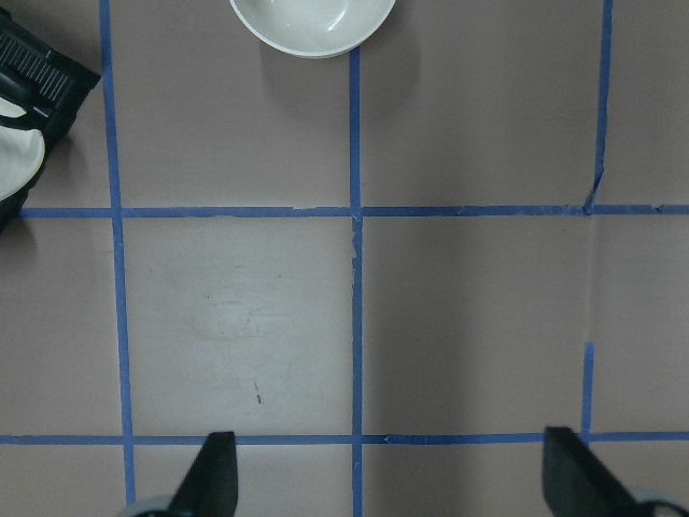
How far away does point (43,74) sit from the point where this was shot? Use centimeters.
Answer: The camera is 45.4 centimeters from point (43,74).
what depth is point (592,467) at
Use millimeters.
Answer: Close to 120 millimeters.
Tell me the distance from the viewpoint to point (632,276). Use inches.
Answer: Depth: 19.9 inches.
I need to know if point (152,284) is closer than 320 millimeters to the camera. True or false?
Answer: False
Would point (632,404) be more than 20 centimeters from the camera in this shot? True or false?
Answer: True
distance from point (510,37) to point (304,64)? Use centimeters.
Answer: Roughly 20.1 centimeters.
